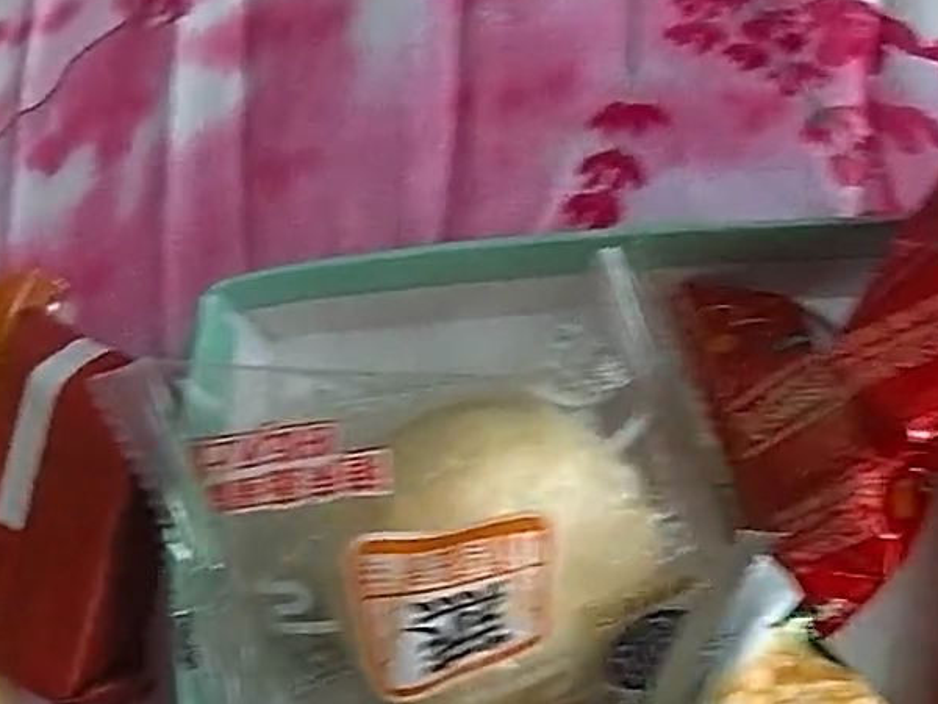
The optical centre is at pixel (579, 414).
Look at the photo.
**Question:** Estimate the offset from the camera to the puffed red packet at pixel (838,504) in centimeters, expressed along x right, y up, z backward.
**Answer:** (4.0, -0.6, -15.8)

